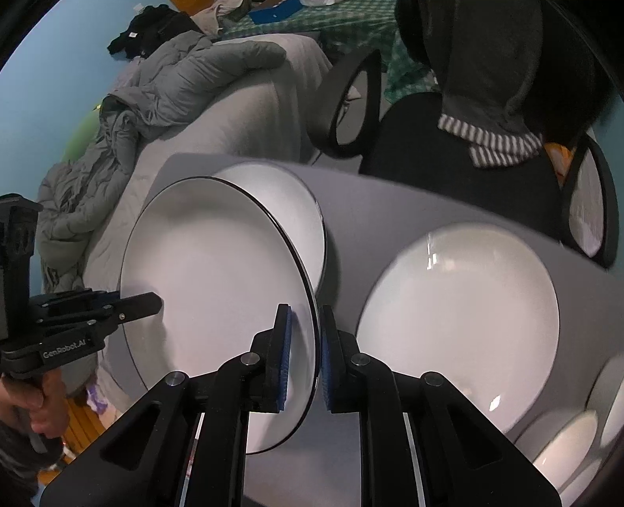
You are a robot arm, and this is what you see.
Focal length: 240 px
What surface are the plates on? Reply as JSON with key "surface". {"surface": "grey table"}
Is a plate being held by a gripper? Yes, a white one.
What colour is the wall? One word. Blue
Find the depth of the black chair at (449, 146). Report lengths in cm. 40.7cm
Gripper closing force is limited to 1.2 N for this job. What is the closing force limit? 1.2 N
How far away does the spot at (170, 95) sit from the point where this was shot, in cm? 58.9cm
